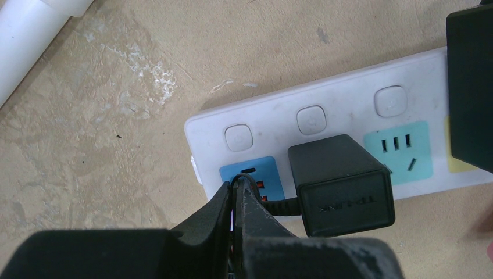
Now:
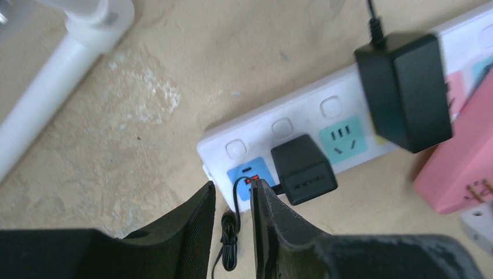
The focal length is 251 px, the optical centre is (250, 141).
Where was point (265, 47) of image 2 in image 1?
[297, 22]
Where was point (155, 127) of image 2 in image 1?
[140, 123]
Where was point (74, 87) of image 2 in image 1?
[35, 61]
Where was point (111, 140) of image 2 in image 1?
[84, 136]
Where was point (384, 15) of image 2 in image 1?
out of view
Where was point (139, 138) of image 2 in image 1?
[119, 135]
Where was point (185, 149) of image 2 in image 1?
[177, 155]
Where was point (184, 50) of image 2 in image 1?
[184, 21]
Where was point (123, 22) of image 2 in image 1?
out of view
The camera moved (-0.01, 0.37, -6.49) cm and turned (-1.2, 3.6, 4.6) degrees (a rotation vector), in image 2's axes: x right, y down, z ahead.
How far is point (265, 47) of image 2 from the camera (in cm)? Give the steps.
Match in image 1: (297, 22)
Lens distortion: small
With the camera's turn undone = (297, 22) rotated by (1.2, -3.6, -4.6) degrees = (271, 14)
Parallax in y = 14 − 47 = -33 px
Pixels from centre = 14 − 141 = -127 px
Depth = (focal length × move down − pixels from centre × move ahead) / parallax = (251 × 0.37 − (-127) × (-6.49)) / (-33) = (92.87 − 824.23) / (-33) = -731.36 / (-33) = 22.2 cm
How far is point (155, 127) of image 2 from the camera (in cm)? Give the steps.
Match in image 1: (140, 123)
Lens distortion: small
With the camera's turn undone = (140, 123) rotated by (1.2, -3.6, -4.6) degrees = (119, 127)
Parallax in x = 119 − 155 = -36 px
Pixels from centre = 119 − 250 = -131 px
Depth = (focal length × move right − pixels from centre × move ahead) / parallax = (251 × (-0.01) − (-131) × (-6.49)) / (-36) = (-2.51 − 850.19) / (-36) = -852.7 / (-36) = 23.7 cm
